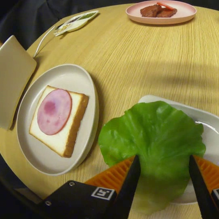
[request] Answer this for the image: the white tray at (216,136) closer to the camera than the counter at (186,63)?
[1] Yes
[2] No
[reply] [1]
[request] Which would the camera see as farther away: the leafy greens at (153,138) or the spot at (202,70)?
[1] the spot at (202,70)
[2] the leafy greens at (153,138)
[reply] [1]
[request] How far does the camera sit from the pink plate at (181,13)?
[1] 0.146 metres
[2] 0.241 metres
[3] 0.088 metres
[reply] [2]
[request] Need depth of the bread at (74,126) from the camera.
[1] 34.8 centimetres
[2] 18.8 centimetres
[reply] [2]
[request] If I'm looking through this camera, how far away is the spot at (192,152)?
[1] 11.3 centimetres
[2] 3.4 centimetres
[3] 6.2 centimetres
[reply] [1]
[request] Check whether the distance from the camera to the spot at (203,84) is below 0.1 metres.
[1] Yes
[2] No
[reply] [2]
